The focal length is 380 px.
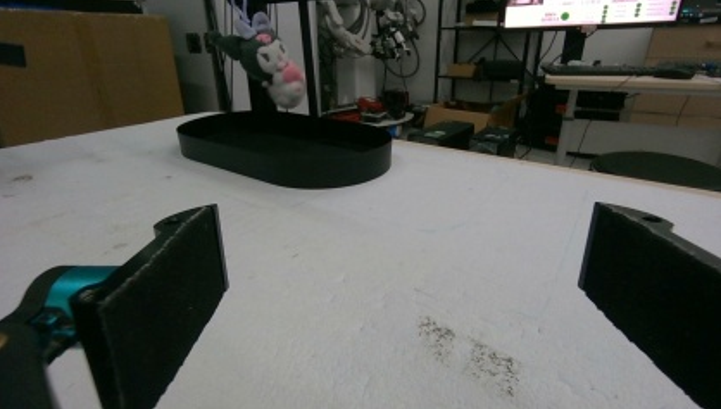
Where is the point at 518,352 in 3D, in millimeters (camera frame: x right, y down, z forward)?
(72, 68, 171)

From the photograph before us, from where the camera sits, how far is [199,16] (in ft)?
7.02

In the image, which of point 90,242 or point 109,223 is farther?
point 109,223

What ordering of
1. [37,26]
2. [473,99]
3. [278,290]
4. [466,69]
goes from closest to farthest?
[278,290]
[37,26]
[466,69]
[473,99]

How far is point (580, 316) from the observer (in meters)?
0.19

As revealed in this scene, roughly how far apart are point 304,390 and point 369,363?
0.03 meters

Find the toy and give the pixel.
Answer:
[264,56]

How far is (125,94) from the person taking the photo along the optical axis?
77.34 inches

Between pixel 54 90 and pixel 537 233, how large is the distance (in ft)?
7.25

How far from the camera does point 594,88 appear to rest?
47.24 inches

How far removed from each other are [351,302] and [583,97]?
257.2 centimetres

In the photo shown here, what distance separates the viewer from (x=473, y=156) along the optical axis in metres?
0.44

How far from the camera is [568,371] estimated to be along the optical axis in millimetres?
160

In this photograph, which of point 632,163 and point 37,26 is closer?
point 632,163

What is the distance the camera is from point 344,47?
296.6 centimetres

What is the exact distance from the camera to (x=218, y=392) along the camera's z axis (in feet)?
0.51

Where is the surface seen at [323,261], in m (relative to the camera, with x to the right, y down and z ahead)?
(-0.024, 0.037, 0.243)

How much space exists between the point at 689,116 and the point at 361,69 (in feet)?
7.22
